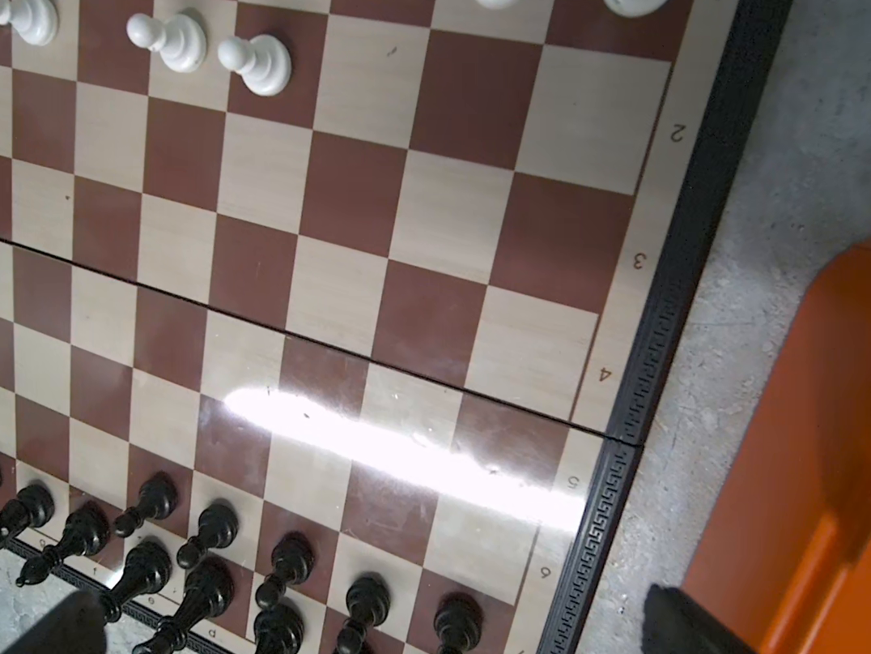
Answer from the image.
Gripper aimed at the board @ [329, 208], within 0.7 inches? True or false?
False.

